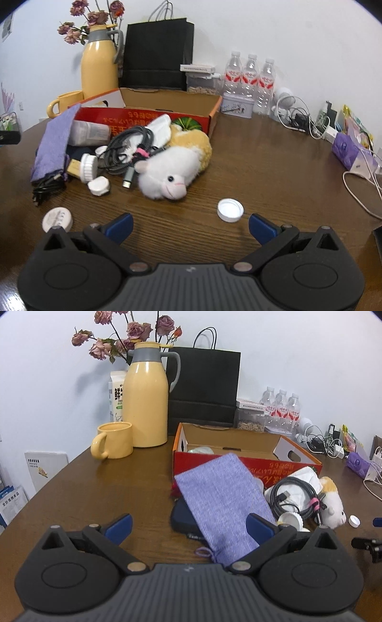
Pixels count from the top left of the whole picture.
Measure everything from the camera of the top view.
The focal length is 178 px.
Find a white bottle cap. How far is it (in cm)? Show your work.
Location: (230, 210)
Edge pixels: (216, 210), (244, 210)
Span in pixels = 244 - 216 = 28 px
Actual span: about 3.2 cm
Distance from the camera = focal length * actual span / span in pixels = 178 * 3.2 / 28 = 20.3 cm
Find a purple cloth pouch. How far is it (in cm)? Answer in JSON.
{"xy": [54, 143], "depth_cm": 22.2}
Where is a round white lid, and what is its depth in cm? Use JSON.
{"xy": [58, 219], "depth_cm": 15.4}
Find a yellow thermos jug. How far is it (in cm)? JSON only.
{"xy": [99, 65], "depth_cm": 44.4}
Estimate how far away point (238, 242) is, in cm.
17.1
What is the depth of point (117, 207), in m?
0.196
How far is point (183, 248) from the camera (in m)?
0.162
